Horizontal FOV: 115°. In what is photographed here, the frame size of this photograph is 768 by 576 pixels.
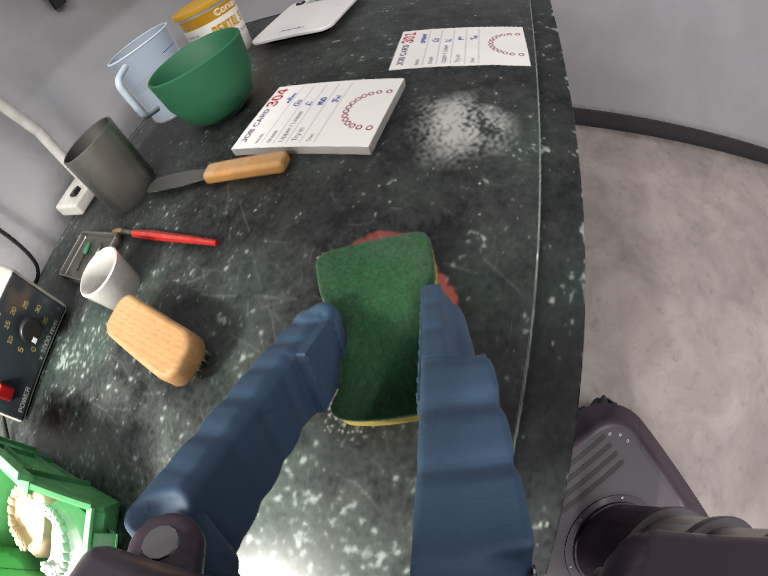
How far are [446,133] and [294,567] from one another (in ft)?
1.035

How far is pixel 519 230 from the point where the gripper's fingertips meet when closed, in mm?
91

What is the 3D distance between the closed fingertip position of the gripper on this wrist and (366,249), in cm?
5.0

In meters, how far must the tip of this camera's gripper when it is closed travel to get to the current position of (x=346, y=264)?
0.052

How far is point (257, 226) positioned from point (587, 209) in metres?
1.128

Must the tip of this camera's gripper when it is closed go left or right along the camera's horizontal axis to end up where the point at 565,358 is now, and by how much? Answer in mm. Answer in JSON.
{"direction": "right", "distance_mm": 78}

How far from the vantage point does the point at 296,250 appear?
0.263 m

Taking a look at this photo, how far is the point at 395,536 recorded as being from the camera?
162mm

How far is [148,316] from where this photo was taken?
0.731 ft

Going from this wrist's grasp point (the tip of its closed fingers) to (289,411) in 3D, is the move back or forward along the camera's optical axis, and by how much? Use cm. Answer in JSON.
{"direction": "back", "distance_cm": 5.3}

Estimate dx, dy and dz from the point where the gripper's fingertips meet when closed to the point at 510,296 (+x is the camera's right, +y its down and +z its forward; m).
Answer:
(0.051, -0.011, 0.019)

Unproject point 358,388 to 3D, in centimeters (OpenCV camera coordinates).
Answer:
(-1.2, 4.6, 17.2)

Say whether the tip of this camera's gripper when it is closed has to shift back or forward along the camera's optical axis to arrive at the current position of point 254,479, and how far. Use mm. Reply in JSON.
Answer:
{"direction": "back", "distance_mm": 81}

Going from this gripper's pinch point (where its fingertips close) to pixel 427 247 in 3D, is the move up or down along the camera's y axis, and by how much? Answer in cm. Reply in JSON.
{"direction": "up", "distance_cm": 3.7}

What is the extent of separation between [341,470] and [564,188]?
23.1 centimetres

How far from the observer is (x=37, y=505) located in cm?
18.1

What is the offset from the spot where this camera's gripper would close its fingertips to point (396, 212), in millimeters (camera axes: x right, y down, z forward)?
(-12, -67, 67)

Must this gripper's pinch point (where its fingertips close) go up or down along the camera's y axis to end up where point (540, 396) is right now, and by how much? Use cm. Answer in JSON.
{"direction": "down", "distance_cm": 4.2}

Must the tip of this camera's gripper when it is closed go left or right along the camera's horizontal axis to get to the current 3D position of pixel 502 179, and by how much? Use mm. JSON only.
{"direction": "right", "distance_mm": 62}

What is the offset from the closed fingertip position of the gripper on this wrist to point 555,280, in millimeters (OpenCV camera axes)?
(82, -20, 22)
